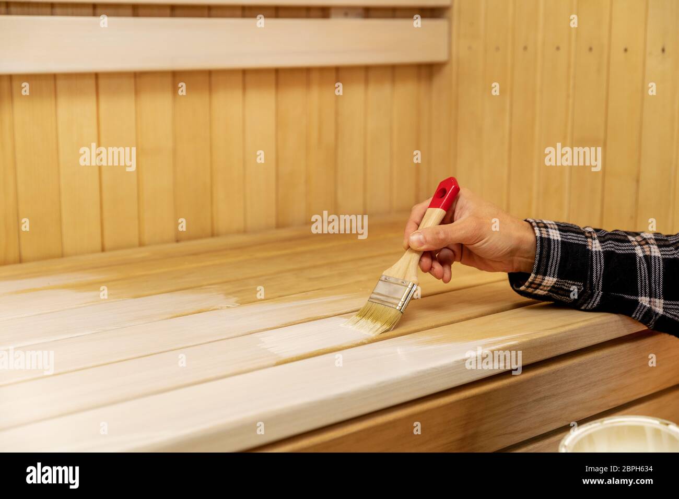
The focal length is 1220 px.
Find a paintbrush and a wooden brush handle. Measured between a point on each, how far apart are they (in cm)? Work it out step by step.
Paintbrush: at (402, 273), depth ≈ 130.9 cm
Wooden brush handle: at (427, 221), depth ≈ 132.9 cm
Offset across the image ≈ 6.3 cm
Depth offset = 132.9 − 130.9 = 2.0 cm
Distance = √(offset across the image² + depth offset²) = √(6.3² + 2.0²) = 6.6 cm
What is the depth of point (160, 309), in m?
1.342
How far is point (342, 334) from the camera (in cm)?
127.3
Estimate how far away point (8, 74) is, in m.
1.468
